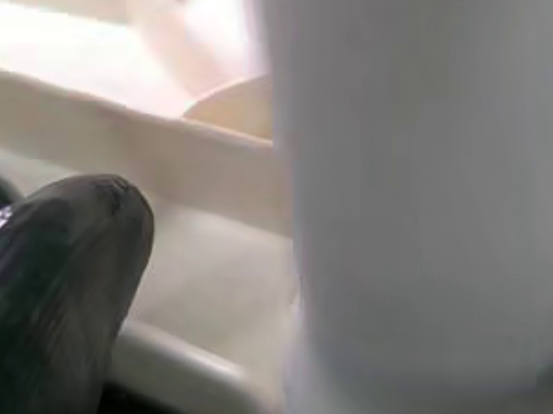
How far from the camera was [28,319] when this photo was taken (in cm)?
6.7

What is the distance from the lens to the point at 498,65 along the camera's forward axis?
0.160 ft

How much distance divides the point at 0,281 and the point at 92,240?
1.1 centimetres

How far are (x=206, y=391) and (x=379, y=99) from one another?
0.402 ft

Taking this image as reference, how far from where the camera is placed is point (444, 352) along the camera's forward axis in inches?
2.62

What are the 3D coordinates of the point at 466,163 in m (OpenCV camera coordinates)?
(0.014, -0.003, 0.053)

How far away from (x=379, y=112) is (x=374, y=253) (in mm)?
14

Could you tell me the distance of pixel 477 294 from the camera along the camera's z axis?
0.201 feet

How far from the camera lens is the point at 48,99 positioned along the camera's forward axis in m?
0.208

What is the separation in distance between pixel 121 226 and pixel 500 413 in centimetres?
4.4

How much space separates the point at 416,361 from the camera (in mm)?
69

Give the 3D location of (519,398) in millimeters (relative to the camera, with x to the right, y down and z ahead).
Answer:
(22, 17, 69)

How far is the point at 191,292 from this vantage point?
19.5cm

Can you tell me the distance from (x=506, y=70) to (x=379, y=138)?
0.034ft

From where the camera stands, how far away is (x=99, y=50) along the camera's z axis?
26.7cm

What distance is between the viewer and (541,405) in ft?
0.231

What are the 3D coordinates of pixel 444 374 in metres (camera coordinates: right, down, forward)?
(0.015, 0.015, 0.069)
